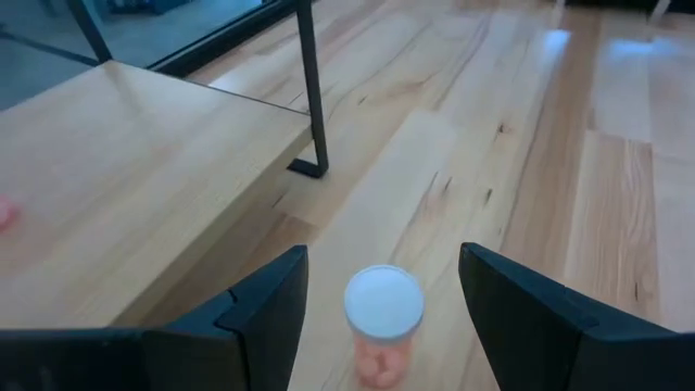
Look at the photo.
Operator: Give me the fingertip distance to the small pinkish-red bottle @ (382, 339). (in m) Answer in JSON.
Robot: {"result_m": 0.025}
